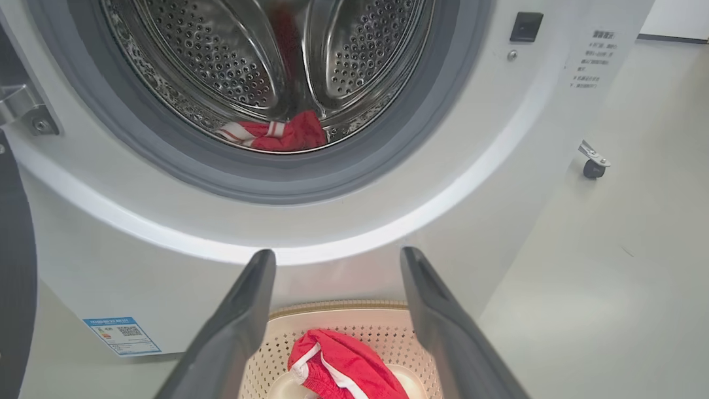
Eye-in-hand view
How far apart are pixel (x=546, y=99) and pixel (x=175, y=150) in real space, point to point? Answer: About 13.1 in apart.
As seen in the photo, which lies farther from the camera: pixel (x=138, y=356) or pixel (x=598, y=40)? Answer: Pixel (x=138, y=356), by depth.
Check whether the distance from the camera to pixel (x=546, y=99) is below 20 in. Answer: yes
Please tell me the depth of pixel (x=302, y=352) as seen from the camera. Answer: Somewhere near 14.6 in.
